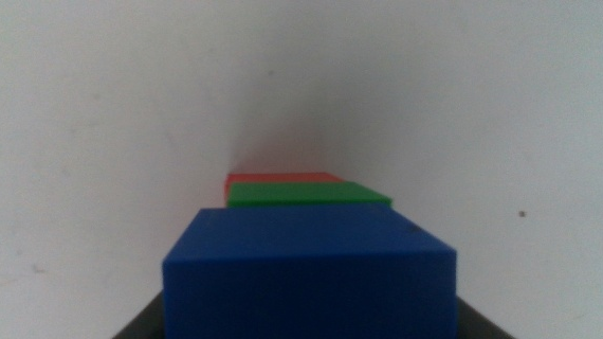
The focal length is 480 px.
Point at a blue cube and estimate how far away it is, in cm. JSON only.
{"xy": [310, 286], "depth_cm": 8.8}
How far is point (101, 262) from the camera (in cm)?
23.4
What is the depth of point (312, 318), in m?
0.09
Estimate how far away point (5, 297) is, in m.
0.23
